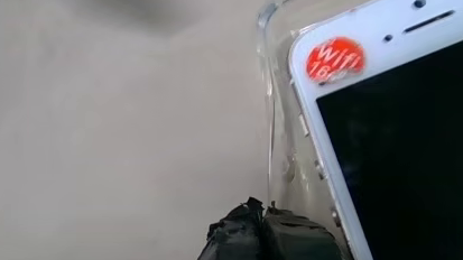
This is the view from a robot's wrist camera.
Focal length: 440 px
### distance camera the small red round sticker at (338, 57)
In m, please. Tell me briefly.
The z-distance from the camera to the small red round sticker at (338, 57) is 0.102 meters.

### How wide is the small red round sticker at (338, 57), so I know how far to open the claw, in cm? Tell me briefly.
The small red round sticker at (338, 57) has a width of 1.3 centimeters.

